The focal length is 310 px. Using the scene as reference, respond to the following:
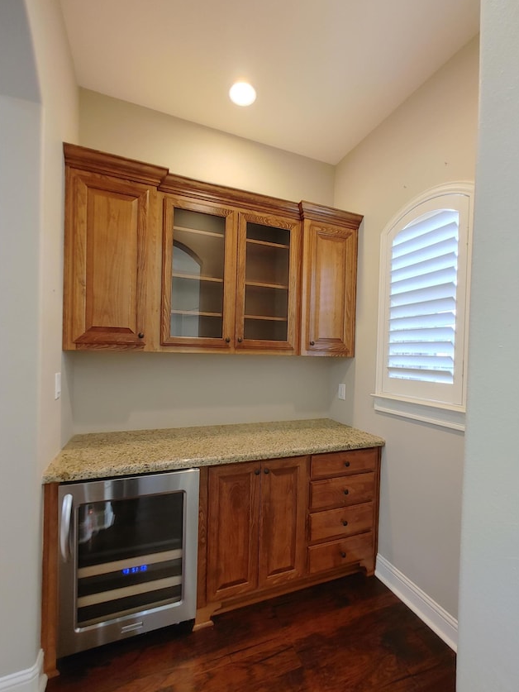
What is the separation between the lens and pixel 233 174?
2.28 metres

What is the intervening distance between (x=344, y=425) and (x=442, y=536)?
912 mm

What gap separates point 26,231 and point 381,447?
227cm

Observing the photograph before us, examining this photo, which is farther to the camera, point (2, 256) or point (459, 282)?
point (459, 282)

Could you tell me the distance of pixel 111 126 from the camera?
1.98 m

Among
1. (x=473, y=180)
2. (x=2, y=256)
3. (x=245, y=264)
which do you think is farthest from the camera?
(x=245, y=264)

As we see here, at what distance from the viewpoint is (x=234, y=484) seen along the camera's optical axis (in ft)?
5.50

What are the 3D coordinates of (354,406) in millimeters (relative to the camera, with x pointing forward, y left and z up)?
(2322, -725, -457)

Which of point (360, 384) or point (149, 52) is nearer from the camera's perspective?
point (149, 52)

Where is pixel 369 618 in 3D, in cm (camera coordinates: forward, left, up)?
(171, -61, -152)

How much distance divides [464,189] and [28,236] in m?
2.07

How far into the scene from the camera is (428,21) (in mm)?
1468

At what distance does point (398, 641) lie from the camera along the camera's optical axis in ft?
5.18

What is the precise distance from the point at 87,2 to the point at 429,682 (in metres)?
3.52

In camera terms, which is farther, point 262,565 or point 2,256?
point 262,565

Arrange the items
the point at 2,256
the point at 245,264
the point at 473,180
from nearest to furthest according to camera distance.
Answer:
the point at 2,256
the point at 473,180
the point at 245,264

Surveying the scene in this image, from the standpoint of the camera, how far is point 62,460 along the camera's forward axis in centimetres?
150

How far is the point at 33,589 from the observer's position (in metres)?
1.29

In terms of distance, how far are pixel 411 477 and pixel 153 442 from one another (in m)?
1.56

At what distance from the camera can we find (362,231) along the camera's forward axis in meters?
2.29

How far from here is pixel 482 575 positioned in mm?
523

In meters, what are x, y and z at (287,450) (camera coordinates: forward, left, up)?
(1.77, -0.16, -0.60)

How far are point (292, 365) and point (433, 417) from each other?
3.61ft
